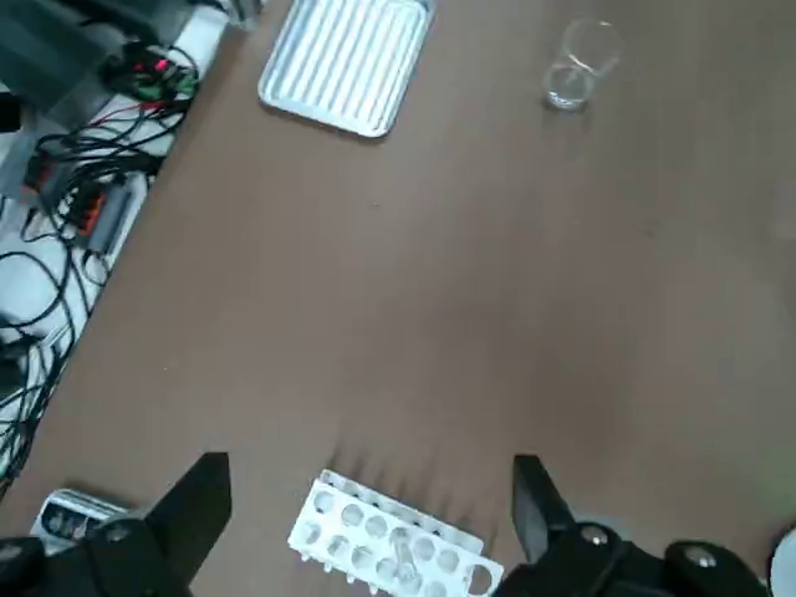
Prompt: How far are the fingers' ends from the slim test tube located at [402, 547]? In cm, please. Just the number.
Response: 40.5

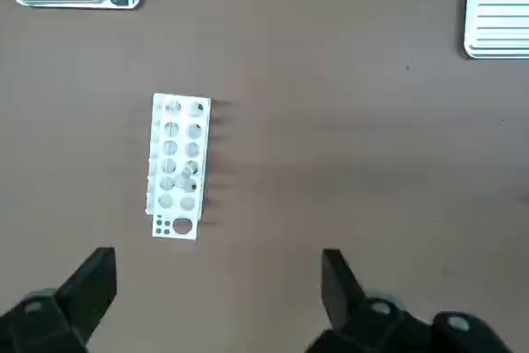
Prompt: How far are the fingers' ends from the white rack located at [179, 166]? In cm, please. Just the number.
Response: 39.1

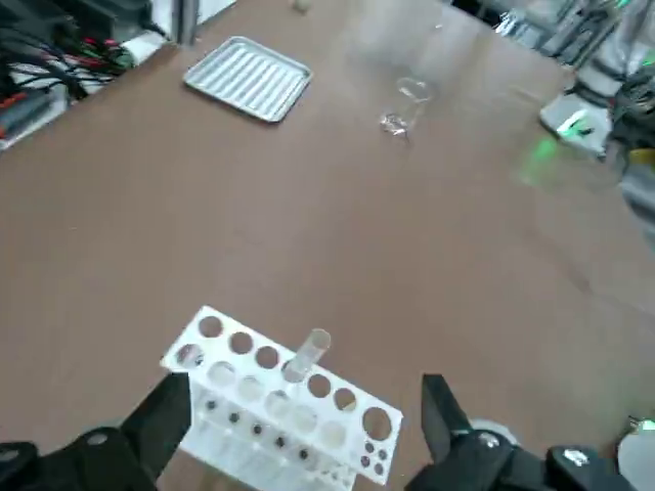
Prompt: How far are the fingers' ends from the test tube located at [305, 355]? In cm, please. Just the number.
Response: 18.8

